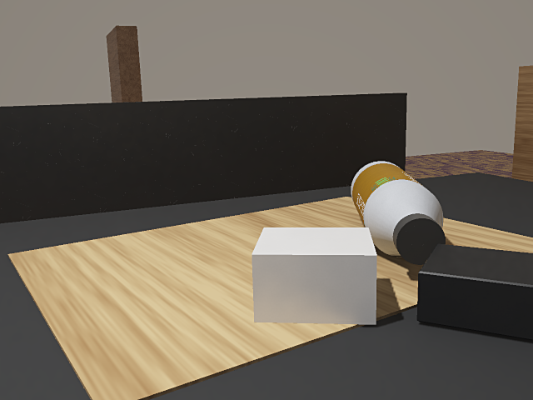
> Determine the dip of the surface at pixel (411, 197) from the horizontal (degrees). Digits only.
23
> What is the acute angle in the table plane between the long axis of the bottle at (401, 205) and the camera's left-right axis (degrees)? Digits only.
86
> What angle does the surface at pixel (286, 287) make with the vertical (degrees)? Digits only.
0
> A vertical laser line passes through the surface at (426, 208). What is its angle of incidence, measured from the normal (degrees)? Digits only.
40
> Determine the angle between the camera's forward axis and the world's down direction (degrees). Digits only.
78
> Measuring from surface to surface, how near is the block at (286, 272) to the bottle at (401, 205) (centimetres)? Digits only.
1.8
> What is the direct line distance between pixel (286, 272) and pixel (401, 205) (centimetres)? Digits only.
11.6
